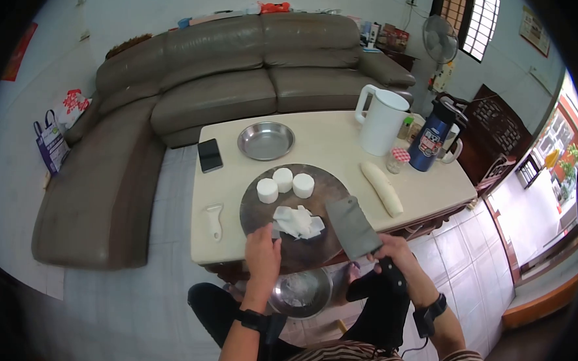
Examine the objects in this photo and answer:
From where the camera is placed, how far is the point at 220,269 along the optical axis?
0.692m

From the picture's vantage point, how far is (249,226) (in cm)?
49.1

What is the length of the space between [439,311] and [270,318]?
33.7cm

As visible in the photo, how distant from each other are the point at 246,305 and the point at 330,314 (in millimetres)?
630

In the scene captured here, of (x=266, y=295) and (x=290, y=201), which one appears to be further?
(x=290, y=201)

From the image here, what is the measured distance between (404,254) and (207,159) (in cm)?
66.4

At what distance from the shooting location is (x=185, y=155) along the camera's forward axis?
1401 mm

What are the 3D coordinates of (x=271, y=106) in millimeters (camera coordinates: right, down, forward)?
(-113, -490, 1261)

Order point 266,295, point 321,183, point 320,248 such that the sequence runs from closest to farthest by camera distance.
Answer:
point 266,295 < point 320,248 < point 321,183

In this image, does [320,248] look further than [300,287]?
No

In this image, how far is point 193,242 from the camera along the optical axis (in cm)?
50.3

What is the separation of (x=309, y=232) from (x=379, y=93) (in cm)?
52.7

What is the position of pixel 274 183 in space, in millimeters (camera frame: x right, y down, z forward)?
(-39, 8, 533)

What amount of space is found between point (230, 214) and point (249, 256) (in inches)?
7.31

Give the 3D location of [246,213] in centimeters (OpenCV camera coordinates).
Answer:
(-11.1, 8.6, 52.1)

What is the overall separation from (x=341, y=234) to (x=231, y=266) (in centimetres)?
50.6

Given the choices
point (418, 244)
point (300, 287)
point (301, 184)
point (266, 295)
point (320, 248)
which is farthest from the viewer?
point (418, 244)

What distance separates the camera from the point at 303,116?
0.888 m

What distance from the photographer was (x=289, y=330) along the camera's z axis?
28.30 inches

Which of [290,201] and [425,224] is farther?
[425,224]

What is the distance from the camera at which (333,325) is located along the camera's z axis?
2.381 ft

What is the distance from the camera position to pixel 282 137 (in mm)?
722

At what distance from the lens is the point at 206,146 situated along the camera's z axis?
28.78 inches
